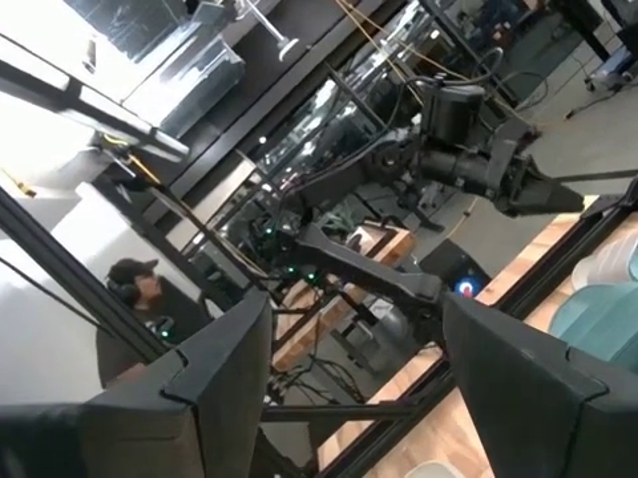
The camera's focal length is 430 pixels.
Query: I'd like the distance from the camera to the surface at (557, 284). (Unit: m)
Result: ~0.712 meters
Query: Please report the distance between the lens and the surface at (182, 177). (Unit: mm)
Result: ~5085 millimeters
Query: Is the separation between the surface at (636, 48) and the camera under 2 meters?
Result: nope
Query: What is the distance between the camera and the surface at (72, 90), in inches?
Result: ~81.6 inches
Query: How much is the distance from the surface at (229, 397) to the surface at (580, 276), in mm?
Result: ~699 millimeters
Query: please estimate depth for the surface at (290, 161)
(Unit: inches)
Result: ~197.9 inches
